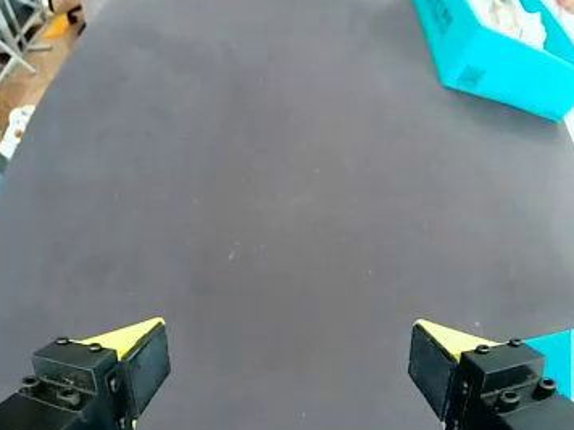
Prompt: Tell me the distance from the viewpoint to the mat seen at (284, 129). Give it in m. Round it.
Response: 0.42 metres

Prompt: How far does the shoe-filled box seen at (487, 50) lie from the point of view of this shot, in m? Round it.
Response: 0.41 metres

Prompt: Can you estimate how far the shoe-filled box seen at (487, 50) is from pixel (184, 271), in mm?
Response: 517 millimetres

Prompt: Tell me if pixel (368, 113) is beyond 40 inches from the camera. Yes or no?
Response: no

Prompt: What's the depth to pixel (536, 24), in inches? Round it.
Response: 19 inches

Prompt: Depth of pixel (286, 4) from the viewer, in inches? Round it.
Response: 21 inches

